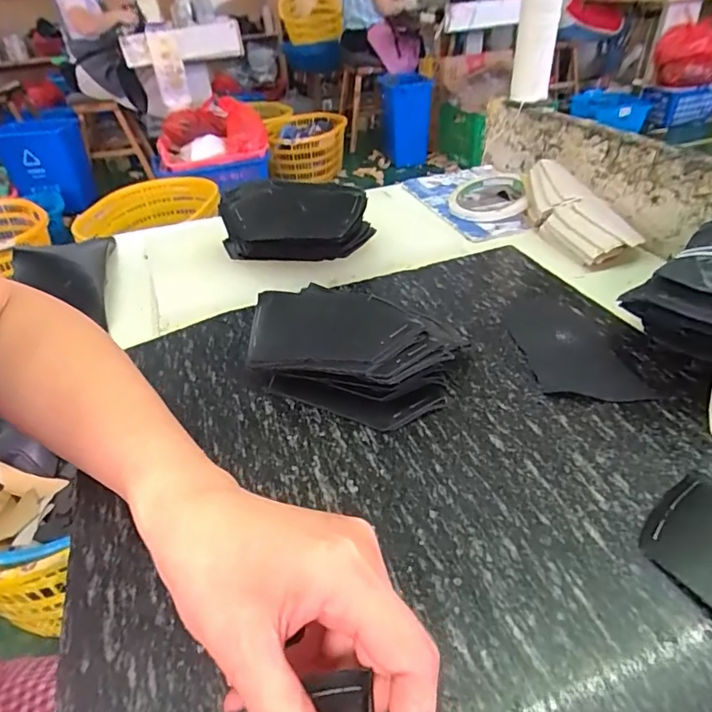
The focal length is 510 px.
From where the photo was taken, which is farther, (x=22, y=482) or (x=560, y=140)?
(x=22, y=482)

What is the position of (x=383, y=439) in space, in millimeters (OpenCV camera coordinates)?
(17, 52, 313)

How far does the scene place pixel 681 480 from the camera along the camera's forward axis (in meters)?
0.272

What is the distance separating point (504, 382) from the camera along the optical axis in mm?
349

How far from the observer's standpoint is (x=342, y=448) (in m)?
0.311

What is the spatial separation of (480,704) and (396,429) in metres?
0.152

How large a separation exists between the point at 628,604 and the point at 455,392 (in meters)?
0.156

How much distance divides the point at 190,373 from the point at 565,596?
0.282m

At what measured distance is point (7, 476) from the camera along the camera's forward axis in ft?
3.365

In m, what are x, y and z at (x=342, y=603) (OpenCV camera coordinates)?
(-0.005, 0.082, 0.167)

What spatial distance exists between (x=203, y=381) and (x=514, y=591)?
0.247m

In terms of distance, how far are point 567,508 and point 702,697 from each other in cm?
9.0

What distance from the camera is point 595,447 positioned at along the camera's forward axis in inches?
11.67

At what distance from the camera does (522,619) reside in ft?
0.727

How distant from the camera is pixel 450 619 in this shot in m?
0.224

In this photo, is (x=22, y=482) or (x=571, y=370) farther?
(x=22, y=482)

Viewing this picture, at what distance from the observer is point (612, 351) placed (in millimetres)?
365

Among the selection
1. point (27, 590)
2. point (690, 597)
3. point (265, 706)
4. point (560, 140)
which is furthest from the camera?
point (27, 590)

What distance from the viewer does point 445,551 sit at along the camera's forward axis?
0.821 feet

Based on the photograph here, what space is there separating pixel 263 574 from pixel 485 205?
1.925 feet

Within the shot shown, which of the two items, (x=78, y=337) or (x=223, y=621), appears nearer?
(x=223, y=621)

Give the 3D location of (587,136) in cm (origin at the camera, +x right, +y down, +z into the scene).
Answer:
(26.1, -24.7, 56.9)

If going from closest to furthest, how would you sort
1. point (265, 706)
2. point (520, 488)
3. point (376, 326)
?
1. point (265, 706)
2. point (520, 488)
3. point (376, 326)
